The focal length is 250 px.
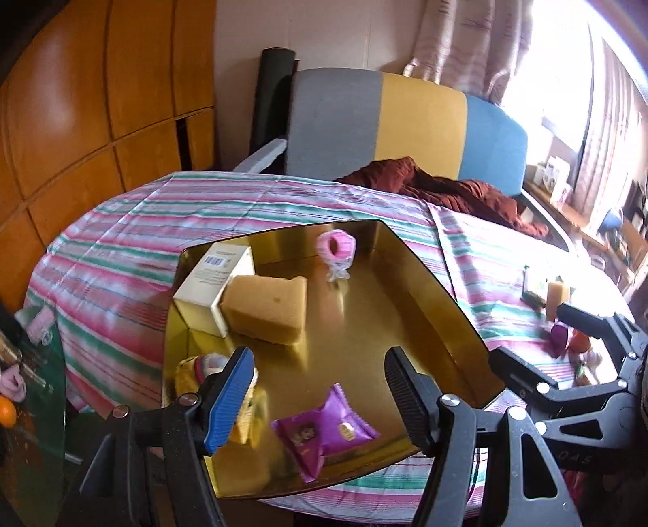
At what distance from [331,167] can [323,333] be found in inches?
35.94

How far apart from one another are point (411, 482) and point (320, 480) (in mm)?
79

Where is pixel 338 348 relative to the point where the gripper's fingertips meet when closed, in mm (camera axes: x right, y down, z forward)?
(21, 32, 121)

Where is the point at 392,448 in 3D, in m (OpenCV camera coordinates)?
(0.064, 0.144, 0.176)

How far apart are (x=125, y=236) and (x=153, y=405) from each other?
1.236 feet

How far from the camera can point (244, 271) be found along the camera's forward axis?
28.0 cm

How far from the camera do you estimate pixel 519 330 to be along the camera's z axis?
10.52 inches

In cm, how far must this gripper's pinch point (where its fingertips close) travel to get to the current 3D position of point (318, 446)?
8.1

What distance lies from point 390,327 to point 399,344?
0.076 feet

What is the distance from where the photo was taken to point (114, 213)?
0.46 m

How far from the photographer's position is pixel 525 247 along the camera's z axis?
1.465ft

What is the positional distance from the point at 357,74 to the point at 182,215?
91.3cm

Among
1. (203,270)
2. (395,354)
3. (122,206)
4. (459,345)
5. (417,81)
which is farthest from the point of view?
(417,81)

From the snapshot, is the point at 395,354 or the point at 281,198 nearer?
the point at 395,354

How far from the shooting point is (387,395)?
0.21 meters

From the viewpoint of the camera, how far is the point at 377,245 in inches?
14.08

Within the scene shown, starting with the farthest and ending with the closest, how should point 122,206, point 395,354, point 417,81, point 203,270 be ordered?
1. point 417,81
2. point 122,206
3. point 203,270
4. point 395,354

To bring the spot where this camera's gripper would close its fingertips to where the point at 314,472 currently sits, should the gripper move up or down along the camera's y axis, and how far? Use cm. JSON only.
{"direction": "down", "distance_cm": 10.1}

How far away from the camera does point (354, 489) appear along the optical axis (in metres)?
0.15

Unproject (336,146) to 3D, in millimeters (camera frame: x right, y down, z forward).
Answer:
(74, -575, 935)

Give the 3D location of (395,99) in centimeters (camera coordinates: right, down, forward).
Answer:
(31.6, -75.8, 78.5)

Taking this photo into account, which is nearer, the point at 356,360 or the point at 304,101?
the point at 356,360

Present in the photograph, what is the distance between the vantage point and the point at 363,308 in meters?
0.29

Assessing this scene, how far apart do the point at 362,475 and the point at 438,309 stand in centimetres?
19.5

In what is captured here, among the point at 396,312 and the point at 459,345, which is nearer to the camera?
the point at 459,345

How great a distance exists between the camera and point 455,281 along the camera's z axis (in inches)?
13.26

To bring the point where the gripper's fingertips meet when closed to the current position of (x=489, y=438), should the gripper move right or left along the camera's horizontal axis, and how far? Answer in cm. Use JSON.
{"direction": "right", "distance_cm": 5.9}
